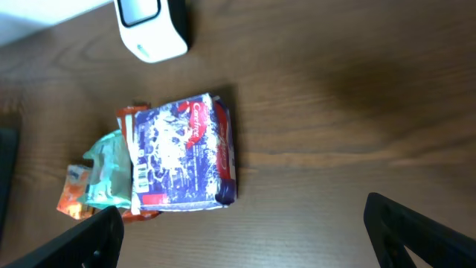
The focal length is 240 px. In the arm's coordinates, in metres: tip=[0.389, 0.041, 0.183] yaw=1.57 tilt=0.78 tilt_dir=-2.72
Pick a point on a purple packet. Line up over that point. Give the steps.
Purple packet: at (184, 164)
Spot straight below the gripper: (300, 207)
Offset right in the picture ~ -0.112 m
Offset up in the picture ~ 0.044 m
Picture right, in the arm's axes = (cos(yaw), sin(yaw)) = (cos(1.57), sin(1.57)) = (0.001, 1.000)
Picture up, in the arm's axes = (-sin(yaw), cos(yaw)) = (-1.000, 0.001)
Move = offset right * picture right + offset up * picture up = -0.112 * (0.001, 1.000) + 0.044 * (-1.000, 0.001) = (-0.044, -0.112) m
Target = tip + move = (0.389, 0.041) + (-0.044, -0.112) = (0.345, -0.071) m
Length of the move = sqrt((-0.044)**2 + (-0.112)**2) = 0.120 m
Lined up to begin with (within 0.02 m)? 0.120 >= 0.02, so no
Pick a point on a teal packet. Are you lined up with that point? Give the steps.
Teal packet: at (109, 187)
Spot straight below the gripper: (300, 207)
Offset right in the picture ~ -0.244 m
Offset up in the picture ~ 0.022 m
Picture right, in the arm's axes = (cos(yaw), sin(yaw)) = (cos(1.57), sin(1.57)) = (0.001, 1.000)
Picture up, in the arm's axes = (-sin(yaw), cos(yaw)) = (-1.000, 0.001)
Move = offset right * picture right + offset up * picture up = -0.244 * (0.001, 1.000) + 0.022 * (-1.000, 0.001) = (-0.022, -0.244) m
Target = tip + move = (0.389, 0.041) + (-0.022, -0.244) = (0.367, -0.203) m
Length of the move = sqrt((-0.022)**2 + (-0.244)**2) = 0.245 m
Lined up (within 0.02 m)? 0.245 >= 0.02, so no
